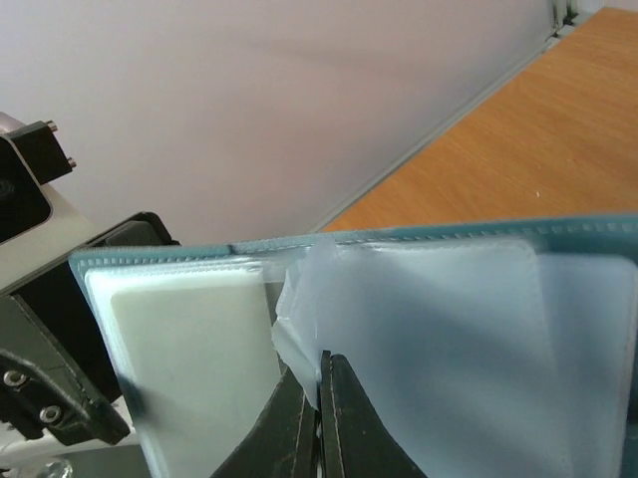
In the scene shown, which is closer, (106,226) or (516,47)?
(106,226)

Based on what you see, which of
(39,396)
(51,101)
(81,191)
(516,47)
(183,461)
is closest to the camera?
(183,461)

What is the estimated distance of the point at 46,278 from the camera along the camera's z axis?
161mm

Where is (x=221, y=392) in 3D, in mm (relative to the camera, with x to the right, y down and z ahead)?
(-29, 48, 119)

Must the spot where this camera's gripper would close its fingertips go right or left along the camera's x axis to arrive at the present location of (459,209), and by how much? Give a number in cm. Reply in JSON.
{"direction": "right", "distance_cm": 20.0}

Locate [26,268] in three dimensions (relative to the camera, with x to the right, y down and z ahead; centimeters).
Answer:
(-12.5, 1.4, 16.7)

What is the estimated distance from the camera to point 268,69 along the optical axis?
55.2cm

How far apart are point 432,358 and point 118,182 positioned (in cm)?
57.7

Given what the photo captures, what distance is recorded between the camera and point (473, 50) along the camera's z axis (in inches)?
25.58

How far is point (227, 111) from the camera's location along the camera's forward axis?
1.858ft

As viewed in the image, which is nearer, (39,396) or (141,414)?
(141,414)

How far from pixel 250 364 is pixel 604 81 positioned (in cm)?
64.5

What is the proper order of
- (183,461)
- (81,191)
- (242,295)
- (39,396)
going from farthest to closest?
(81,191) → (39,396) → (183,461) → (242,295)

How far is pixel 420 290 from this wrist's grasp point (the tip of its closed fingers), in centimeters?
3.4

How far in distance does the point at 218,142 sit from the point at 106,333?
0.511 m

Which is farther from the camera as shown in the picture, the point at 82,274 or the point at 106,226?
the point at 106,226

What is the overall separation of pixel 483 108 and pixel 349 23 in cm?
25.4

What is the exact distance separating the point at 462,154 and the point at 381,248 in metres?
0.556

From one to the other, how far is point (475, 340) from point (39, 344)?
0.453 ft

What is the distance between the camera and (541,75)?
1.970 ft

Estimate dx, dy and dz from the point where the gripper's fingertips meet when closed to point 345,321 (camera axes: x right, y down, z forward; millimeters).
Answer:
(7, -12, 6)

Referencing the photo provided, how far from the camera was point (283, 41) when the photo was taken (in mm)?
537

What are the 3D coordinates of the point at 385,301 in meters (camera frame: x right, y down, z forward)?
(0.018, 0.017, 0.104)

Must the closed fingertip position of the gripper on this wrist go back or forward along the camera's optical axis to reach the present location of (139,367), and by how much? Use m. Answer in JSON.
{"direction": "forward", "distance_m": 0.025}

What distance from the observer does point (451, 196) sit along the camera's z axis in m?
0.570

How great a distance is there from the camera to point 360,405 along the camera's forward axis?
66mm

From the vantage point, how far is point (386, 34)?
0.581m
